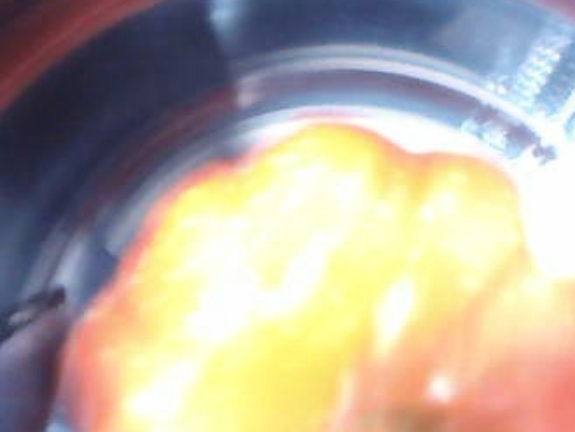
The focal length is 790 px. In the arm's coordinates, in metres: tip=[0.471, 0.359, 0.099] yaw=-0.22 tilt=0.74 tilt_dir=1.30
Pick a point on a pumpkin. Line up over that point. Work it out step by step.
Pumpkin: at (345, 350)
Spot straight below the gripper: (348, 307)
Error right in the picture ≈ -0.002 m
Error up in the picture ≈ -0.010 m
Picture right, in the arm's axes = (cos(yaw), sin(yaw)) = (cos(-0.22), sin(-0.22)) = (0.976, -0.218)
Picture up, in the arm's axes = (-sin(yaw), cos(yaw)) = (0.218, 0.976)
Move = error right * picture right + error up * picture up = -0.002 * (0.976, -0.218) + (-0.010) * (0.218, 0.976) = (-0.004, -0.009) m
New position = tip + move = (0.471, 0.359) + (-0.004, -0.009) = (0.467, 0.350) m
Distance to move = sqrt((-0.004)^2 + (-0.009)^2) = 0.010 m
Lined up already (within 0.02 m)? 0.010 < 0.02, so yes
